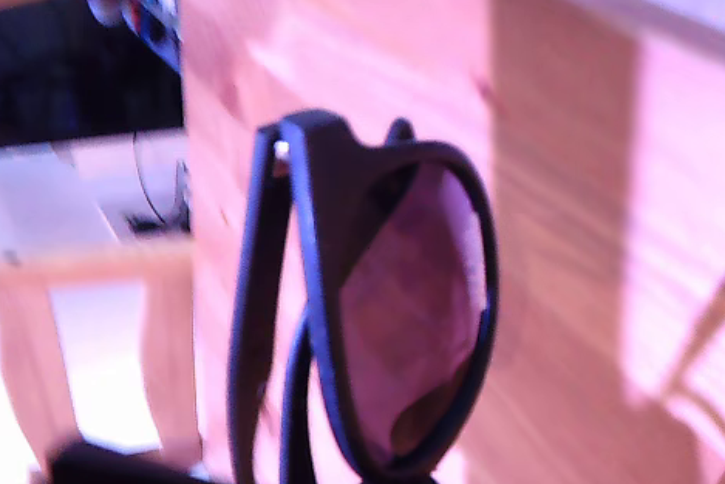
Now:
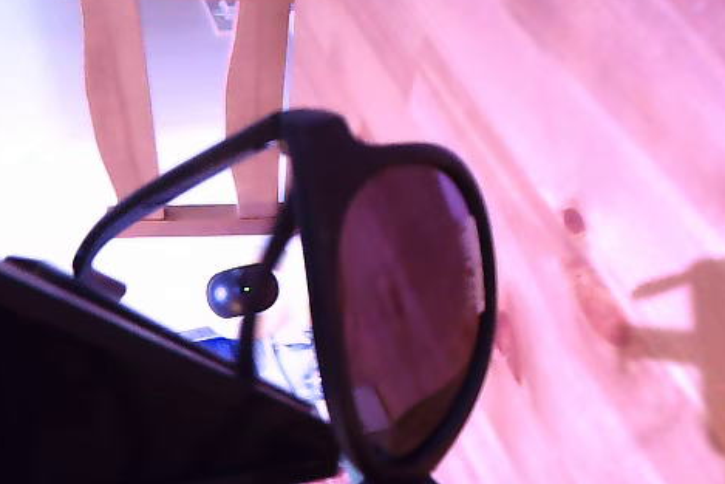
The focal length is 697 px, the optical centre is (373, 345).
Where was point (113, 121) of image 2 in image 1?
[30, 393]
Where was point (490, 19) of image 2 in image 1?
hidden
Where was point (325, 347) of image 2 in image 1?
moved
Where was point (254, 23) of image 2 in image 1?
[161, 295]
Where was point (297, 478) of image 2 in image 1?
moved
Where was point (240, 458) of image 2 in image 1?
moved
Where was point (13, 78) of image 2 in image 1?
out of view
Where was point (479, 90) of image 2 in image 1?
hidden
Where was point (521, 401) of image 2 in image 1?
out of view
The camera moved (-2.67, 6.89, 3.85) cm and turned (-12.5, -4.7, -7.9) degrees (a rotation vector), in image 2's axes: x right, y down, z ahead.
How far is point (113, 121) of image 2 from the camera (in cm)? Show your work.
Match in image 1: (30, 393)
Lens distortion: small
Corrected for the turn = (30, 393) rotated by (12.5, 4.7, 7.9) degrees = (101, 198)
Shift in y = 198 - 121 = 77 px
Pixels from centre = 198 - 345 = -147 px
Depth = (focal length * move down - pixels from centre * move ahead) / shift = (697 * 6.89 - (-147) * 3.85) / 77 = (4802.33 - (-565.95)) / 77 = 5368.28 / 77 = 69.7 cm
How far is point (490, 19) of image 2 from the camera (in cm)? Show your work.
Match in image 1: hidden, so can't triangulate
Depth by eye: about 31.4 cm
